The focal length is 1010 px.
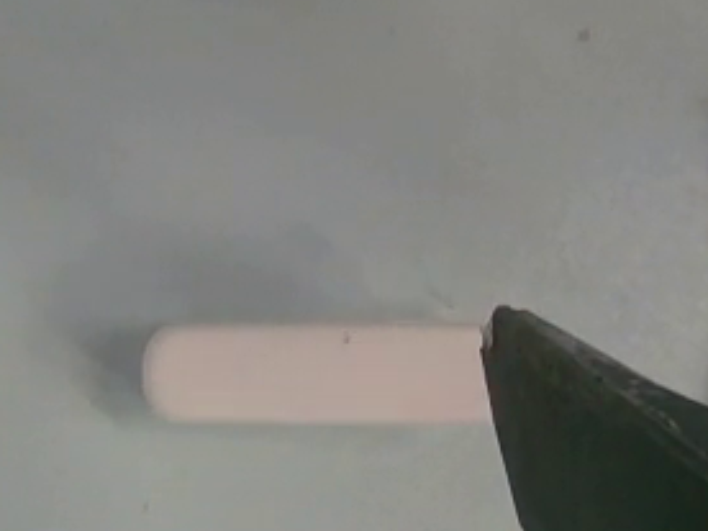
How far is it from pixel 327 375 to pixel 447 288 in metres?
0.073

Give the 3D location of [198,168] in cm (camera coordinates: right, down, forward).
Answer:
(-5.2, -3.2, 32.9)

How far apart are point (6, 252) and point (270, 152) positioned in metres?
0.093

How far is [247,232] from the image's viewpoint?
332 millimetres

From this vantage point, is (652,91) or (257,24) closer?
(257,24)

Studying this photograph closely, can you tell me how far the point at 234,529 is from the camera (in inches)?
12.87

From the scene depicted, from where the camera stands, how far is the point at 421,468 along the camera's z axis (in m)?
0.340

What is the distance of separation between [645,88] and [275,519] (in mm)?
194

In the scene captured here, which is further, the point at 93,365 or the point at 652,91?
the point at 652,91

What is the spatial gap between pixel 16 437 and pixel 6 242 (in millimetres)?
63

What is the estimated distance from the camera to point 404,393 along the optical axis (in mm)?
287

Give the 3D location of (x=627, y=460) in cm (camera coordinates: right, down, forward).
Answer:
(2.7, 2.0, 11.0)

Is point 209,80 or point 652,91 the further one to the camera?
point 652,91

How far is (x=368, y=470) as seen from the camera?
33.7cm

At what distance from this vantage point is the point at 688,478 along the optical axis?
96mm

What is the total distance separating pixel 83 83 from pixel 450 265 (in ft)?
0.450

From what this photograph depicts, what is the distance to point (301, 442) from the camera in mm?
333

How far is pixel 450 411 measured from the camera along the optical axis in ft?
0.944

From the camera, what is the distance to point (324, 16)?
34.0 centimetres

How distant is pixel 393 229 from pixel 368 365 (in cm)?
6.8

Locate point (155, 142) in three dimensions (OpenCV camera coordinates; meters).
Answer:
(-0.066, -0.041, 0.326)
